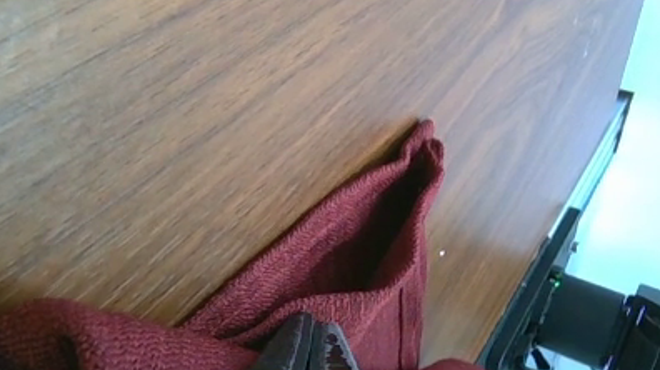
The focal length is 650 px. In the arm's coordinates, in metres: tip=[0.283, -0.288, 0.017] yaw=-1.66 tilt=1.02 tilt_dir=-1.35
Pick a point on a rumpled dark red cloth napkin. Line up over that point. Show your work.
Rumpled dark red cloth napkin: at (302, 295)
Spot straight below the gripper: (278, 315)
Offset right in the image ≈ 0.010 m
Offset up in the image ≈ -0.001 m
Image right, in the arm's axes = (cos(yaw), sin(yaw)) = (cos(-1.66), sin(-1.66)) = (-0.089, -0.996)
Image up, in the arm's axes = (-sin(yaw), cos(yaw)) = (0.996, -0.089)
Move = offset right × image right + offset up × image up = 0.010 × (-0.089, -0.996) + (-0.001) × (0.996, -0.089) = (-0.002, -0.010) m
Target = tip + move = (0.283, -0.288) + (-0.002, -0.010) = (0.281, -0.298) m
Distance to move = √((-0.002)² + (-0.010)²) = 0.010 m
Lined up to begin with (within 0.02 m)? 0.010 < 0.02, so yes
